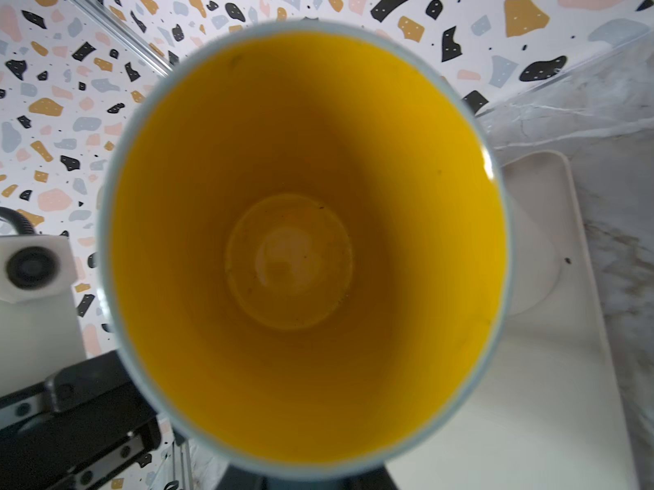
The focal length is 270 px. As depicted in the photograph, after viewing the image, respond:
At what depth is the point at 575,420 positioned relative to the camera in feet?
0.614

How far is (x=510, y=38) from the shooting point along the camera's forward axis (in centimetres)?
37.4

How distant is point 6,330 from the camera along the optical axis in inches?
5.09

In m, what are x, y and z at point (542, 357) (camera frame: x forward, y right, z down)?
(0.217, 0.157, 0.077)

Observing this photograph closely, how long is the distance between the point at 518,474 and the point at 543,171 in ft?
0.837

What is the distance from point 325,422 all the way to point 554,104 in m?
0.425

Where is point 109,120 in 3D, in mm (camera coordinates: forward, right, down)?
(660, -561, -299)

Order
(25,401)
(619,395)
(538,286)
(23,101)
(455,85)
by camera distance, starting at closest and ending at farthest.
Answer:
(25,401) < (619,395) < (538,286) < (455,85) < (23,101)

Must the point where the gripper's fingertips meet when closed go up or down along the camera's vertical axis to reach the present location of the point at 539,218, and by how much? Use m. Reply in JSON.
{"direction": "up", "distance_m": 0.074}

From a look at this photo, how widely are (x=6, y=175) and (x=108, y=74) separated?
0.325 m

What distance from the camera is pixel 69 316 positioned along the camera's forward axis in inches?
6.01

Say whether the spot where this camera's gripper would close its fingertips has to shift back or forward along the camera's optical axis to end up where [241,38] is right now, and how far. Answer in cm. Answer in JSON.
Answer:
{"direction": "back", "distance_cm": 4.3}

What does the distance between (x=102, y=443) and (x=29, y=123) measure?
0.811 m

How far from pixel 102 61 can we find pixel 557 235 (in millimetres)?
971

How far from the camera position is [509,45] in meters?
0.380

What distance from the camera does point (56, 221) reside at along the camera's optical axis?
603 mm

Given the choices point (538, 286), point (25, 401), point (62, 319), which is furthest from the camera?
point (538, 286)

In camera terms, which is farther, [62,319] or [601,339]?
[601,339]

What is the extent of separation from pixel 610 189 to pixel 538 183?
57 mm

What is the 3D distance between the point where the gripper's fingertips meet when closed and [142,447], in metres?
0.144

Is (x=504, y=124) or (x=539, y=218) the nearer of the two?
(x=539, y=218)

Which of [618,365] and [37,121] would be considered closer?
[618,365]

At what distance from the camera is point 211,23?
1.807 feet

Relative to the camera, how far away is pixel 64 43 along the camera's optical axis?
616 mm

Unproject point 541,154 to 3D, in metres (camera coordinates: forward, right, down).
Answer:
(0.307, 0.223, -0.088)

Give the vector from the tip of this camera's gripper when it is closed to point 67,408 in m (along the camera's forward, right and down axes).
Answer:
(0.036, -0.127, 0.028)

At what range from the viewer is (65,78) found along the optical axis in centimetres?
61.7
